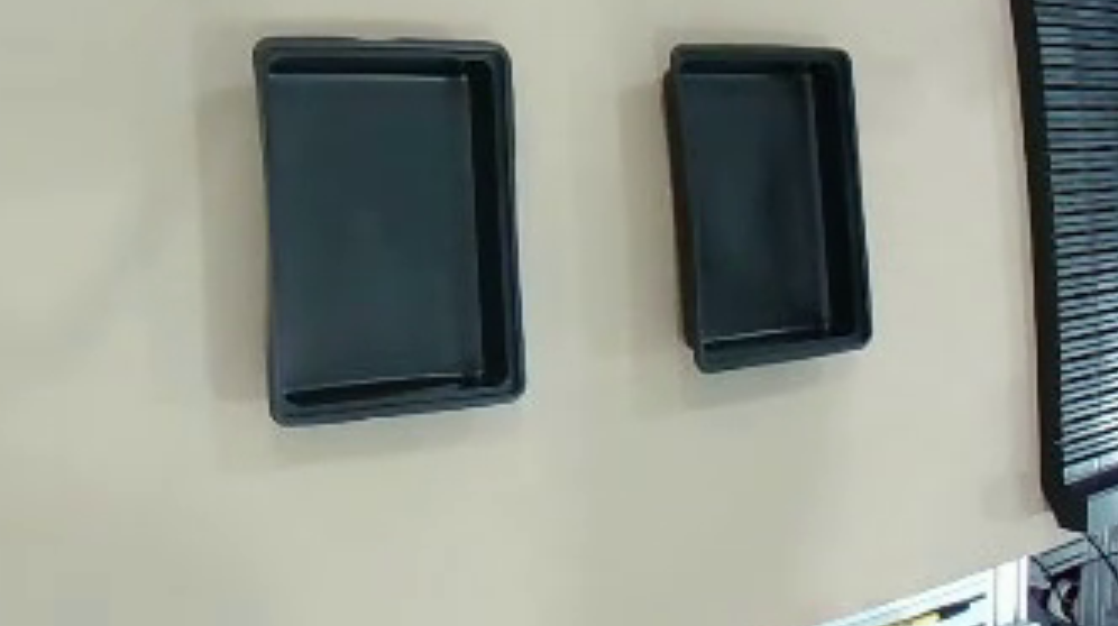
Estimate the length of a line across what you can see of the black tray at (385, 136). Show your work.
Actual span: about 18.9 cm
Edges: (382, 41), (398, 411)
Span in the image = sqrt((398 - 382)^2 + (411 - 41)^2) = 370 px
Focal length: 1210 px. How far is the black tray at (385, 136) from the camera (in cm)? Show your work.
Distance = focal length * actual span / span in the image = 1210 * 18.9 / 370 = 61.8 cm
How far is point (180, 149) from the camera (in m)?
0.586
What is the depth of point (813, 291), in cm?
75.8
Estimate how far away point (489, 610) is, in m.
0.675
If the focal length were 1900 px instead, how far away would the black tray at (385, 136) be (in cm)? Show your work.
Distance = focal length * actual span / span in the image = 1900 * 18.9 / 370 = 97.1 cm
